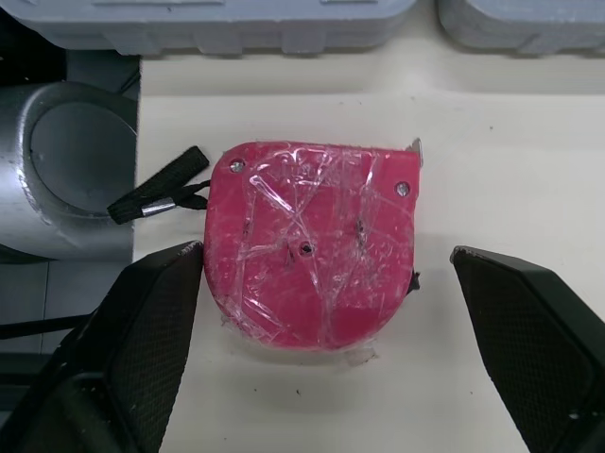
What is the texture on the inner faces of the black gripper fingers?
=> The inner faces have a fine, mesh-like textured grip pattern.
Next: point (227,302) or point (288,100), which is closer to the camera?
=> point (227,302)
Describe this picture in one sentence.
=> Two black gripper fingers are open on either side of a pinkish-red tape measure with a black strap and clear tape on it, lying on an off-white surface with grey plastic items along the top edge and a metal cylinder at the left.
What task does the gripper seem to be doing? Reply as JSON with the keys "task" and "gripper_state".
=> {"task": "reaching for or releasing the tape measure", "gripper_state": "open"}
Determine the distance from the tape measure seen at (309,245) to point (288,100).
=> 4.9 centimeters
